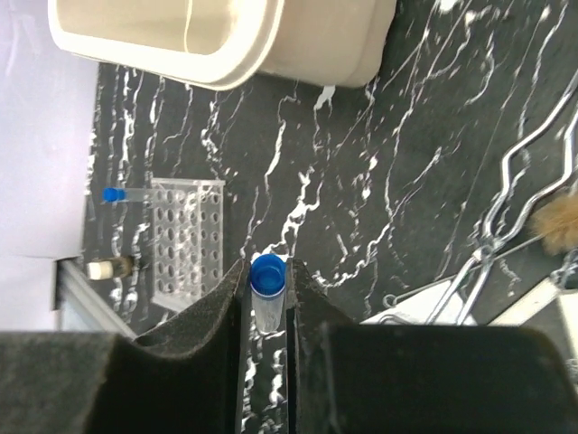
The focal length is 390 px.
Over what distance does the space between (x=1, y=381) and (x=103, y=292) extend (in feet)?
1.971

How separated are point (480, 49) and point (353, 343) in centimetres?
25.3

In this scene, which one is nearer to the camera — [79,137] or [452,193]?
[452,193]

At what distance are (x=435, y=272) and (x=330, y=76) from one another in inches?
5.60

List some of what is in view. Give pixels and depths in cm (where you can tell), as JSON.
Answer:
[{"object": "clear well plate", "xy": [187, 237]}, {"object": "tweezers", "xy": [529, 176], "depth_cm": 22.1}, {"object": "blue-capped vial", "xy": [266, 306]}]

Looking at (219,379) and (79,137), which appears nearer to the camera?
(219,379)

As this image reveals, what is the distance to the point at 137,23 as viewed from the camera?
0.298m

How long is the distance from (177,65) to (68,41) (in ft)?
0.426

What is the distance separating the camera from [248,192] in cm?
36.4

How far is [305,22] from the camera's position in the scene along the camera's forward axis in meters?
0.174

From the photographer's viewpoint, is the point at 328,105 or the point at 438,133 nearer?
the point at 438,133

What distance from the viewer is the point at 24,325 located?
68.8 centimetres

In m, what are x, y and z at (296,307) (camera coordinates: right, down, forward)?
(0.002, 0.022, 0.093)

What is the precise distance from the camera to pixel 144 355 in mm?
42

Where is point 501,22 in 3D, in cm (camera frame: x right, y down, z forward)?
(12.3, -11.2, 22.5)

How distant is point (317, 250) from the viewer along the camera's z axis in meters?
0.319

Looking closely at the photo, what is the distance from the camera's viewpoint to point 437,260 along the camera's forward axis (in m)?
0.257

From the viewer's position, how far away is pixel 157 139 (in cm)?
45.4
